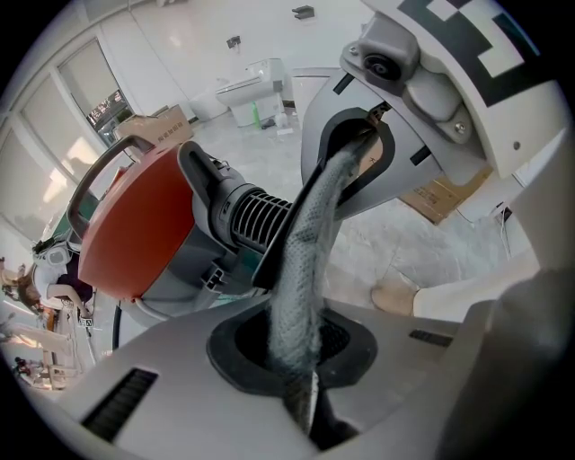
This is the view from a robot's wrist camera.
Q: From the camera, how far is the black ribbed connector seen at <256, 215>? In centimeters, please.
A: 10.8 cm
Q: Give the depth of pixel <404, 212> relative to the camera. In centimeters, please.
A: 50.9 cm
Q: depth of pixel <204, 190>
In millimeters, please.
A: 95 mm
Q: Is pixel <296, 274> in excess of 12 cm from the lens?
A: nope
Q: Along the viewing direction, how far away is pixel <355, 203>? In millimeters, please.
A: 109 mm
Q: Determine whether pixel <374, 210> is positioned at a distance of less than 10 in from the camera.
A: nope
